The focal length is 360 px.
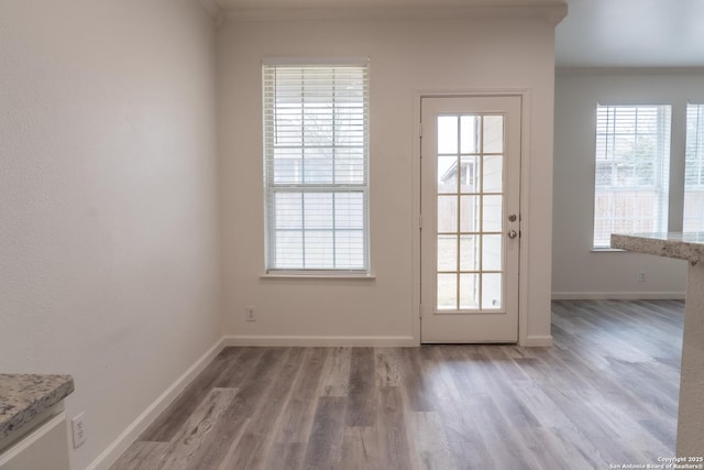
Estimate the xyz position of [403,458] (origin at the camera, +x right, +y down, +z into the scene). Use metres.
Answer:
(0.24, 1.04, 1.69)

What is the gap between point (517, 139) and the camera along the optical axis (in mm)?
2951

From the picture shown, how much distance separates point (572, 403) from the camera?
215 centimetres

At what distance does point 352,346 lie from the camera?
3.06m

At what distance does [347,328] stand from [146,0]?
8.45 feet

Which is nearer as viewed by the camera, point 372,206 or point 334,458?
point 334,458

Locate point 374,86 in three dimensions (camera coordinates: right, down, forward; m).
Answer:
(0.18, -1.21, 2.96)

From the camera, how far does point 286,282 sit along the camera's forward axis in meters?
3.08

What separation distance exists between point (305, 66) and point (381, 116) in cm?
74

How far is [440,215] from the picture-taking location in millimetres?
3025

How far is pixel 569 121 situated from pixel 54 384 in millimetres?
5154

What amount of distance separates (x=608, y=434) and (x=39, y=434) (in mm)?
2321

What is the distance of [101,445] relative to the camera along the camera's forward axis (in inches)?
64.2

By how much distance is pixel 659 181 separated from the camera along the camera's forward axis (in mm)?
4402

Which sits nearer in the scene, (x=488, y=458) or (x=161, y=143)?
(x=488, y=458)

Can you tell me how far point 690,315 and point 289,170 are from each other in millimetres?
2666

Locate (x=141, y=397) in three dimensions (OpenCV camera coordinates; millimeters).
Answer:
(-1112, 860, 1922)

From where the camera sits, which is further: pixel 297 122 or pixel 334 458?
pixel 297 122

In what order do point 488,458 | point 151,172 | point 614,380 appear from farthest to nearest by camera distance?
point 614,380 → point 151,172 → point 488,458

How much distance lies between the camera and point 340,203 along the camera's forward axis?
305 cm

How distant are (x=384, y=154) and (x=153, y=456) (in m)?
2.44

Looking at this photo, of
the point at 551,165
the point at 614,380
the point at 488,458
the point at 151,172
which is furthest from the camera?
the point at 551,165

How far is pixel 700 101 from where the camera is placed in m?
4.37
